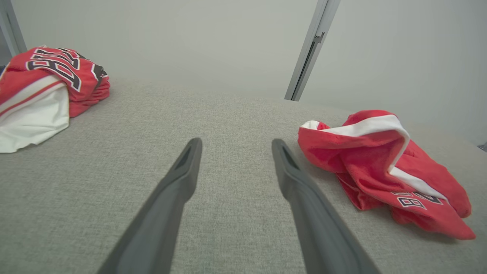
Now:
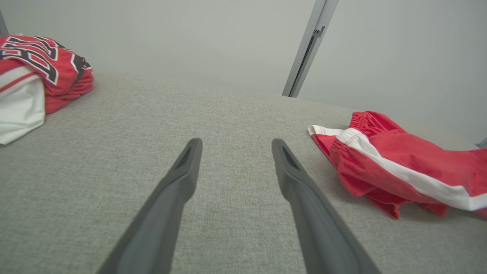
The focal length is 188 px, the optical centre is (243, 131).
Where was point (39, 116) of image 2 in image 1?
[65, 119]
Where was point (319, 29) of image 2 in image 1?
[319, 35]
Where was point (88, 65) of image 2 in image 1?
[105, 73]
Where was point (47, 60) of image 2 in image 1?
[71, 69]
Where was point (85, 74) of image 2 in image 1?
[103, 82]
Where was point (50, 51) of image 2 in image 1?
[73, 62]
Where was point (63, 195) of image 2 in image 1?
[91, 187]
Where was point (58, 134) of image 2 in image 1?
[83, 136]
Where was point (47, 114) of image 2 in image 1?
[71, 118]
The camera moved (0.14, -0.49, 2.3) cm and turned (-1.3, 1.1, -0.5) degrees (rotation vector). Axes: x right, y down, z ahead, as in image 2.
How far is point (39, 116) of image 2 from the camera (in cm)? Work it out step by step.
In image 1: (65, 119)
Lens distortion: too large to triangulate
Depth ≈ 20.1 cm
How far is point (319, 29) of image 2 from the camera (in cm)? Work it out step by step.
In image 1: (319, 35)
Lens distortion: small
Corrected for the turn = (319, 35) rotated by (1.3, -1.1, 0.5) degrees = (317, 31)
Parallax in x = 317 − 319 = -2 px, too small to triangulate
Depth ≈ 60.9 cm
